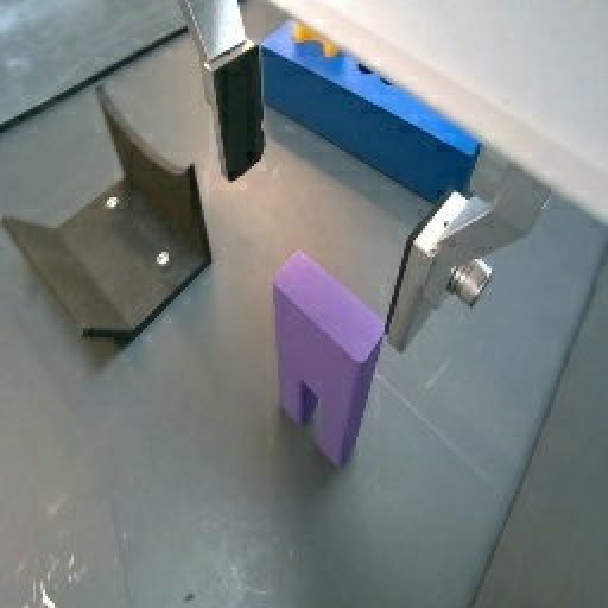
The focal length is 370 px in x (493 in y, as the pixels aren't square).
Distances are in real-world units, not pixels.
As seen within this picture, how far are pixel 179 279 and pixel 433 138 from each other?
230 mm

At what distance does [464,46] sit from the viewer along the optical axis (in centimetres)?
6.8

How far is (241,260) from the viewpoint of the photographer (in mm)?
314

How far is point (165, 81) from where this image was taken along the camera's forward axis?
44.0 centimetres

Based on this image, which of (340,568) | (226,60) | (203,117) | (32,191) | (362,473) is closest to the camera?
(226,60)

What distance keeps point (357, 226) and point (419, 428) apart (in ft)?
0.476

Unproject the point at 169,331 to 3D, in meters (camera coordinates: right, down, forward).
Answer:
(-0.097, 0.016, 0.281)

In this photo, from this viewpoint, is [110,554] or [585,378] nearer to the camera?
[110,554]

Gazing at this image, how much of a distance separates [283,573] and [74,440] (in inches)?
5.94

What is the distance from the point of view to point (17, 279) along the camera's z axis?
0.994 feet

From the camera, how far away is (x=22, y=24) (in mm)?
402

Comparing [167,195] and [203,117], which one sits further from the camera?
[203,117]

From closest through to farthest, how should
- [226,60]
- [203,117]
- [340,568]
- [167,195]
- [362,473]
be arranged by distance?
[226,60]
[340,568]
[362,473]
[167,195]
[203,117]

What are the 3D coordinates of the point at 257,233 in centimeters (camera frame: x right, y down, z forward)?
(-3.5, -4.7, 32.8)

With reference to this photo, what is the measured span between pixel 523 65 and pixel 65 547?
26.8cm

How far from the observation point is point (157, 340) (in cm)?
27.8

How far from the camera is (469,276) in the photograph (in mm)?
112

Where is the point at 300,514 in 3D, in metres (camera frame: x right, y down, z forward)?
(0.002, 0.096, 0.224)

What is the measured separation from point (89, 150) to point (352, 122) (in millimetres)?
270

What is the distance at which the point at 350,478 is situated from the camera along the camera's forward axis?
23.3 cm

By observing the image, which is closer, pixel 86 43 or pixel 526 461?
pixel 526 461

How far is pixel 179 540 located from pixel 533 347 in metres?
0.267

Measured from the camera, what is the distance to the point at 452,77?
0.235ft
